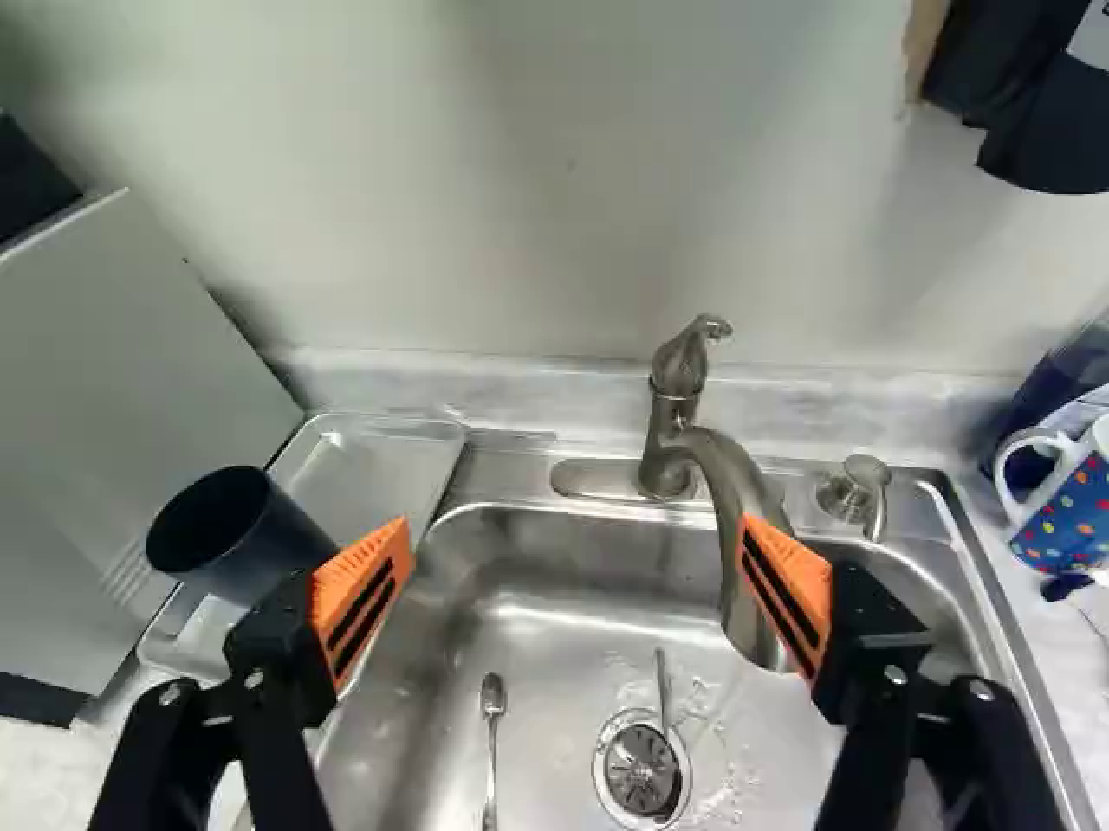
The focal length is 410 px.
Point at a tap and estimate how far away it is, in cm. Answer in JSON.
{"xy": [680, 445], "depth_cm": 32.2}
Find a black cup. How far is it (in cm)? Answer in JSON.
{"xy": [260, 537], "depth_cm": 29.1}
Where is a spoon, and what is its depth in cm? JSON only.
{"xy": [494, 702], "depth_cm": 52.3}
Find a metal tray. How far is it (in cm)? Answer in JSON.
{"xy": [359, 471], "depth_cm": 53.5}
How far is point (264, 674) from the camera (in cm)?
10.3
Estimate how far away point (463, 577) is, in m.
0.55
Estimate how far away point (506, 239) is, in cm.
40.4
